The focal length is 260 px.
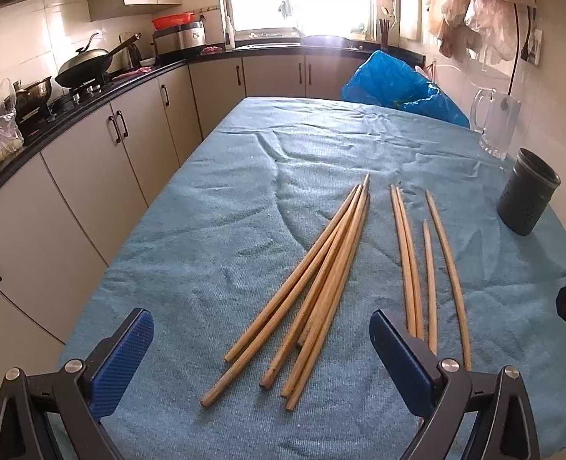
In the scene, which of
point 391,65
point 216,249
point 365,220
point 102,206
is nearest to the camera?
point 216,249

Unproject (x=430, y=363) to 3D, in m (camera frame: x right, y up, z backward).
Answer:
(0.051, -0.044, -0.067)

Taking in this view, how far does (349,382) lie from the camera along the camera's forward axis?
0.15 meters

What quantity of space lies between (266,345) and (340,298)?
0.230ft

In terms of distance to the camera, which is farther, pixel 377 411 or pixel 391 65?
pixel 391 65

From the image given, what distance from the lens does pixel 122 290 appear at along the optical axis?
0.641 ft

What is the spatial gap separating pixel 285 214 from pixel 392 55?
1684 mm

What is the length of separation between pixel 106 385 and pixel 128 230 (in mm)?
1177

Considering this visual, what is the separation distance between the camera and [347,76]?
1271mm

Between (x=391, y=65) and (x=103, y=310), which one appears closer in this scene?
(x=103, y=310)

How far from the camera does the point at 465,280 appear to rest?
0.20 m

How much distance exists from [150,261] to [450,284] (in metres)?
0.29

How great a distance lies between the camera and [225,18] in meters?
1.44

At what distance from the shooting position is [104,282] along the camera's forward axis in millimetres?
200

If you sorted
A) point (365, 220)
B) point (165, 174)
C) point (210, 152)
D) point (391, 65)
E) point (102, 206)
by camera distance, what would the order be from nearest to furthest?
point (365, 220) → point (210, 152) → point (391, 65) → point (102, 206) → point (165, 174)

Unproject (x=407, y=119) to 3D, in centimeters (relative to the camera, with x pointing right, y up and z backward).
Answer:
(29.7, 25.9, -51.0)

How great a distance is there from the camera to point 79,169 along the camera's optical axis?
0.68 m

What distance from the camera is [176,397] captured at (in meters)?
0.14

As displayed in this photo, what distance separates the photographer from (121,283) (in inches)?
7.85

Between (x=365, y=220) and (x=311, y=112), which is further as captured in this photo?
(x=311, y=112)

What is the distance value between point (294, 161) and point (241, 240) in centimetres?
16.0

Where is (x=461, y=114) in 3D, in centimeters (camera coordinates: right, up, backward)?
(61.4, 39.1, -64.6)

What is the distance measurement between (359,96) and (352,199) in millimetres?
616
